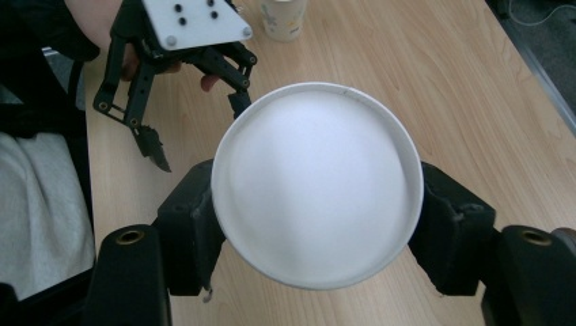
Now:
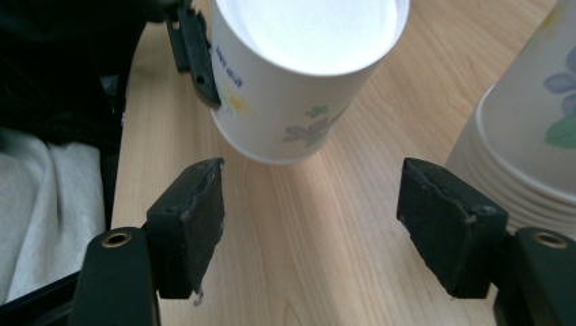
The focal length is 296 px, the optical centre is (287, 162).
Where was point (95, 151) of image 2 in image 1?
[62, 140]
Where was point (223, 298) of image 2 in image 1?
hidden
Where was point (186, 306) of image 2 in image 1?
hidden
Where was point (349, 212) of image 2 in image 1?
hidden
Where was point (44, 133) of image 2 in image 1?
[12, 130]
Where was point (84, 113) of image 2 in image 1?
[44, 105]
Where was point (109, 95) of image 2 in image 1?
[62, 84]
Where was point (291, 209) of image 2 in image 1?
hidden
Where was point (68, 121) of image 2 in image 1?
[32, 116]
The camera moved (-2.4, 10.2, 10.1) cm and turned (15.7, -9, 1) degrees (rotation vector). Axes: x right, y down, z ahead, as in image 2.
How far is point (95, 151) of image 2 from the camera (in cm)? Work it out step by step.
Same point in image 1: (62, 140)
Lens distortion: small
Corrected for the turn = (62, 140) rotated by (-15.7, 9, -1) degrees = (125, 224)
Parallax in y = 224 − 151 = 73 px
Pixels from centre = 224 − 162 = 62 px
Depth = (focal length × move down − pixels from centre × move ahead) / parallax = (296 × 10.2 − 62 × 10.1) / 73 = (3019.2 − 626.2) / 73 = 2393 / 73 = 32.8 cm
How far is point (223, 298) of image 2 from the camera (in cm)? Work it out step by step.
Same point in image 1: hidden, so can't triangulate
Depth ≈ 19.6 cm
